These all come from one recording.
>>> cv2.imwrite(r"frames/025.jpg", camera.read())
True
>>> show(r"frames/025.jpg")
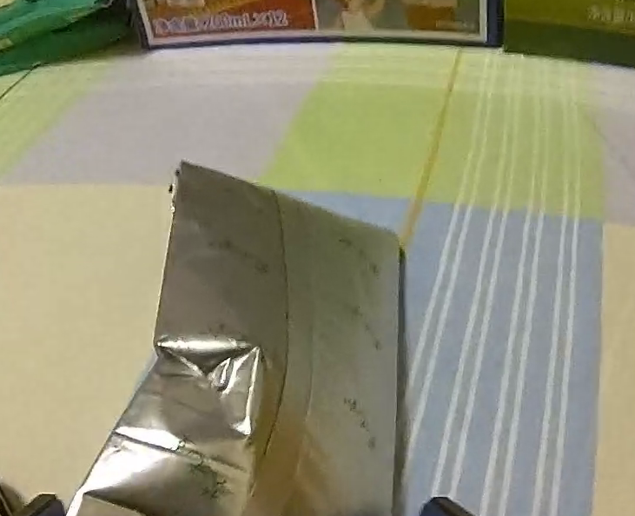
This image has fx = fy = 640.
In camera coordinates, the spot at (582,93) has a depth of 318 mm.
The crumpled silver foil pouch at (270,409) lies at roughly 120 mm from the camera.
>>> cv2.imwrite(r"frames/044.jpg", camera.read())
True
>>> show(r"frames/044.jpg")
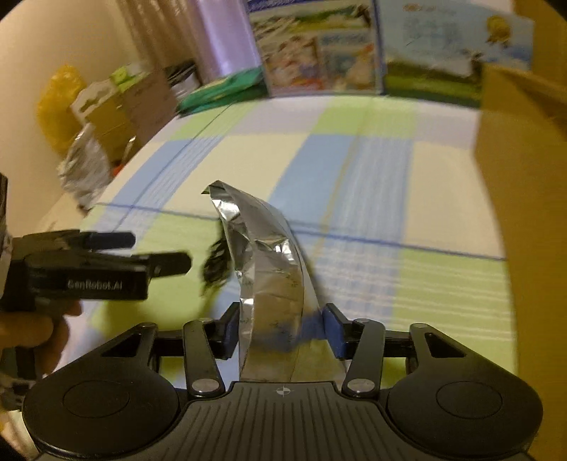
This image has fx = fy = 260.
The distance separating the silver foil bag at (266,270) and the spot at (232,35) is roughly 1574 mm.
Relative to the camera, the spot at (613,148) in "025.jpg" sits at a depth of 280 mm.
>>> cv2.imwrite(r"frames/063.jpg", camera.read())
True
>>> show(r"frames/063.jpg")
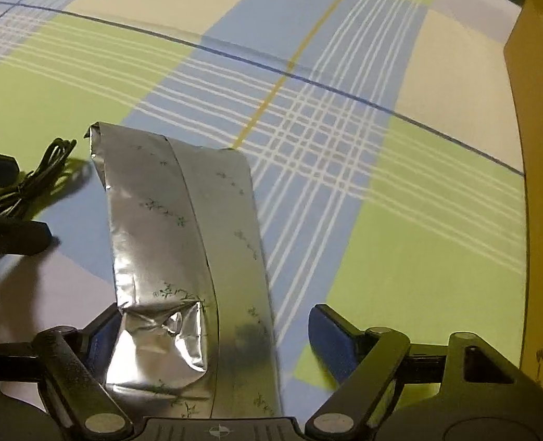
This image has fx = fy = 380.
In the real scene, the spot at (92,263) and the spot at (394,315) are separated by 144 mm, point to point.
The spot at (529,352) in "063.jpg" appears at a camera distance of 159 mm.
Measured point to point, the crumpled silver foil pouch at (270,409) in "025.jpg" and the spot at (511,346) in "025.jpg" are 110 mm apart.
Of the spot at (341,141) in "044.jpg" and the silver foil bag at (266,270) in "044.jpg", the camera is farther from the spot at (341,141) in "044.jpg".
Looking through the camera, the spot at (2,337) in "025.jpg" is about 231 mm away.
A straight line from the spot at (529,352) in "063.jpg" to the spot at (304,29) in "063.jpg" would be 265 mm long.
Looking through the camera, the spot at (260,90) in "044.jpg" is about 474 mm away.
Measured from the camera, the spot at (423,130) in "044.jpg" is 312 mm away.
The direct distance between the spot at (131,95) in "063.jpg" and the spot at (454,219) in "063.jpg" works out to 209 mm.
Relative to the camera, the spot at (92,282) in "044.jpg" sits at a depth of 120 mm.
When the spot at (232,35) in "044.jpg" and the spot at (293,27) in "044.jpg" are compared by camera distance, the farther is the spot at (232,35) in "044.jpg".
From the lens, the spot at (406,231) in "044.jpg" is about 223 mm away.
